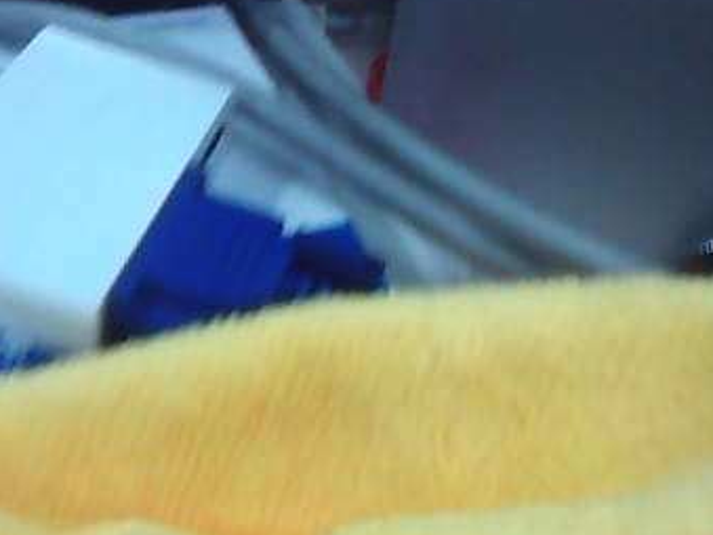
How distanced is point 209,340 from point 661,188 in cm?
10.8

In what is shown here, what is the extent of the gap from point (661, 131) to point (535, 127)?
0.02 meters

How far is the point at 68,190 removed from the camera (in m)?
0.16

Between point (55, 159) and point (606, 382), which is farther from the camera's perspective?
point (55, 159)

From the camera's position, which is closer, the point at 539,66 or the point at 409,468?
the point at 409,468

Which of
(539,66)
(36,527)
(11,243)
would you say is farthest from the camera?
(539,66)

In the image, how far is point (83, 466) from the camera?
0.409 ft

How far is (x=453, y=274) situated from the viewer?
0.18 metres

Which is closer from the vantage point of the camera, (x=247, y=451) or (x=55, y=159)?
(x=247, y=451)

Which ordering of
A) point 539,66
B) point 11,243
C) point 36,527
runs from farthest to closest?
point 539,66 → point 11,243 → point 36,527

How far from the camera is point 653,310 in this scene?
5.28 inches

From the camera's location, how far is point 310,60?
0.21 meters

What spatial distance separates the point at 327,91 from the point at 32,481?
4.23 inches

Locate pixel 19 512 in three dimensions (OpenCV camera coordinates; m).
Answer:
(-0.044, 0.032, 0.122)

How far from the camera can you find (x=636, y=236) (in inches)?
8.10

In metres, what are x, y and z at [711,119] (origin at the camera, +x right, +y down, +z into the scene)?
(0.067, -0.028, 0.185)

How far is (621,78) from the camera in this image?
0.611 feet

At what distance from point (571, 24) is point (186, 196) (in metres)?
0.08

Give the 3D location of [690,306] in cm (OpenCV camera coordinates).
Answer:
(4.6, 0.5, 13.4)

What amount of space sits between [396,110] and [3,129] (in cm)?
8.3

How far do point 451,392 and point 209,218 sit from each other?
0.178 ft

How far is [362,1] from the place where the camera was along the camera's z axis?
24.1 cm

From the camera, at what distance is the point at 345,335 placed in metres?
0.13
